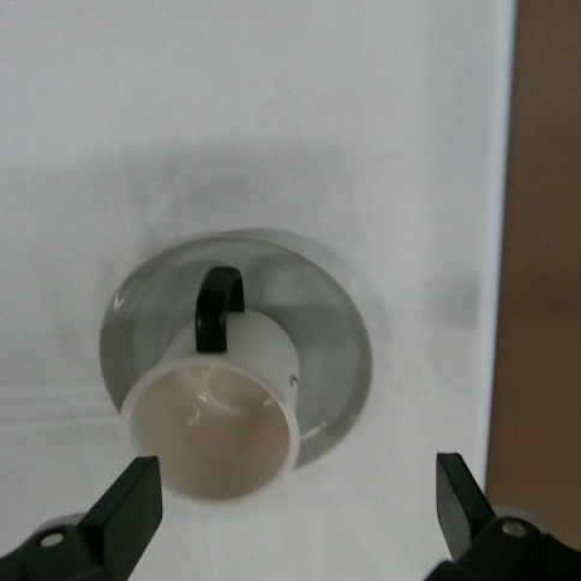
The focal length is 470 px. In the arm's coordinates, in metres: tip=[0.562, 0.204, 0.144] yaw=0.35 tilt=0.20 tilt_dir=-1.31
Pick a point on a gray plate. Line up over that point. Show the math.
Gray plate: pixel (285, 287)
Going straight down, the gripper lands at: (314, 314)
Offset right in the image ≈ -0.019 m
Offset up in the image ≈ 0.019 m
Image right, in the arm's axes = (cos(yaw), sin(yaw)) = (cos(0.35), sin(0.35)) = (0.939, 0.343)
Image up, in the arm's axes = (-sin(yaw), cos(yaw)) = (-0.343, 0.939)
Move = offset right × image right + offset up × image up = -0.019 × (0.939, 0.343) + 0.019 × (-0.343, 0.939) = (-0.024, 0.011) m
Goal = tip + move = (0.562, 0.204) + (-0.024, 0.011) = (0.538, 0.215) m
Distance to move = √((-0.024)² + 0.011²) = 0.026 m
Lined up to begin with (within 0.02 m)? 0.026 ≥ 0.02, so no
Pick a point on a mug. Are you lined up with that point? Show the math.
Mug: pixel (210, 410)
Going straight down, the gripper lands at: (314, 314)
Offset right in the image ≈ -0.074 m
Offset up in the image ≈ -0.069 m
Image right, in the arm's axes = (cos(yaw), sin(yaw)) = (cos(0.35), sin(0.35)) = (0.939, 0.343)
Image up, in the arm's axes = (-sin(yaw), cos(yaw)) = (-0.343, 0.939)
Move = offset right × image right + offset up × image up = -0.074 × (0.939, 0.343) + (-0.069) × (-0.343, 0.939) = (-0.046, -0.090) m
Goal = tip + move = (0.562, 0.204) + (-0.046, -0.090) = (0.516, 0.114) m
Distance to move = √((-0.046)² + (-0.090)²) = 0.101 m
Lined up (within 0.02 m)? 0.101 ≥ 0.02, so no
